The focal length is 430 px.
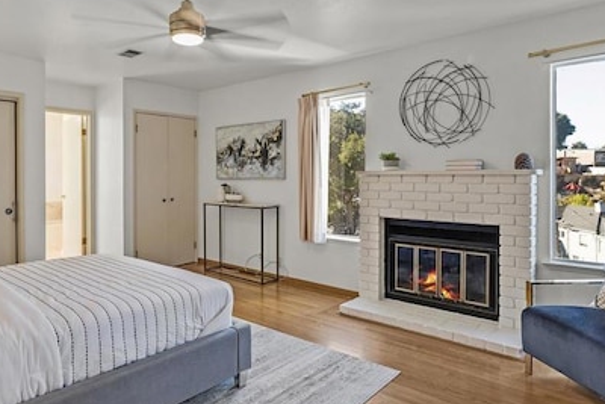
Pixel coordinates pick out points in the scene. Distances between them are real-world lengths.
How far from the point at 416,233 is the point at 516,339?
3.87ft

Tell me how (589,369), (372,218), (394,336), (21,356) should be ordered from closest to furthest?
(21,356)
(589,369)
(394,336)
(372,218)

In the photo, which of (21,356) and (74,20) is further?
(74,20)

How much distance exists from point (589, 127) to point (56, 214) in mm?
6607

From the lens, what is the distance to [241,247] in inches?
226

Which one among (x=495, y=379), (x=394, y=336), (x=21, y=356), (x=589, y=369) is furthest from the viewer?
(x=394, y=336)

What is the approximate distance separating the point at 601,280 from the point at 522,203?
73 centimetres

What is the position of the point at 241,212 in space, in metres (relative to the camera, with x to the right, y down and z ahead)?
(-0.84, 0.13, 5.71)

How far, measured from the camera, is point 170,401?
2.28 metres

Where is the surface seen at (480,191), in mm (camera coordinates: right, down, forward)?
(1462, -100, 3703)

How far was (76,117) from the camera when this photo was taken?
227 inches

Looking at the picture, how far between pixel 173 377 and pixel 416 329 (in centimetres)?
218

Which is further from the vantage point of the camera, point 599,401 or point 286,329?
point 286,329

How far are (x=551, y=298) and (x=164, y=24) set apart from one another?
371 cm

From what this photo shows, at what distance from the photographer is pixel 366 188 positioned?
4340 mm

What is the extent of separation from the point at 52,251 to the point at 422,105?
18.5 ft

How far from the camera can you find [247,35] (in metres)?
3.60

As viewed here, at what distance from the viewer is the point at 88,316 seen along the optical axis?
2.02 meters

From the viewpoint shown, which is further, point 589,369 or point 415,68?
point 415,68

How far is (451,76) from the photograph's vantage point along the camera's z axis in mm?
3915

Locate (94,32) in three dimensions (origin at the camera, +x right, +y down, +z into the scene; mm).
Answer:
(-1749, -1424, 3398)

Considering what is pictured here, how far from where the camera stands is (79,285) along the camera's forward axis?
2.49 metres

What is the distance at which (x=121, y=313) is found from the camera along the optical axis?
2.12m
